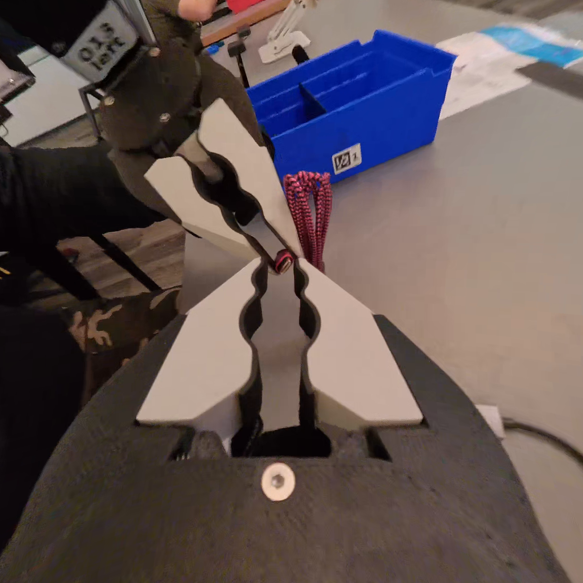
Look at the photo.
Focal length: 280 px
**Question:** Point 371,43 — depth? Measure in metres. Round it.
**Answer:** 0.46 meters.

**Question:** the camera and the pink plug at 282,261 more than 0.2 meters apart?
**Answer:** No.

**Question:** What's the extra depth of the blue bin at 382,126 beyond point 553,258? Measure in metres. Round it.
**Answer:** 0.10 meters.

